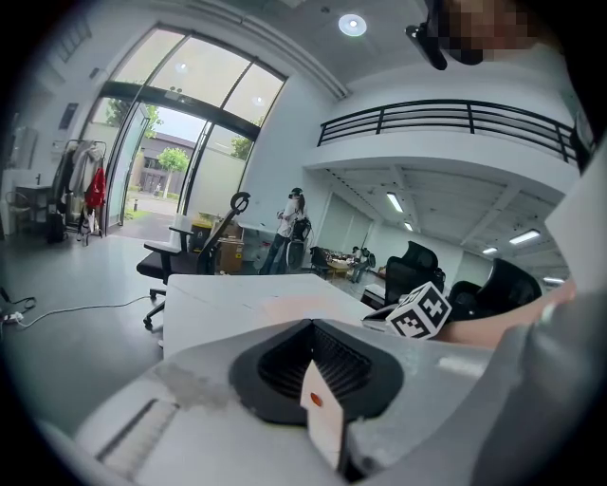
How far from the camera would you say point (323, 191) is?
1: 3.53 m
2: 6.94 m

1

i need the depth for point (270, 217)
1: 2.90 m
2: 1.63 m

1

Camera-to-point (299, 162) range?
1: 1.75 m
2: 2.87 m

2

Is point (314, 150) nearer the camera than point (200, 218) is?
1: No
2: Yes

1

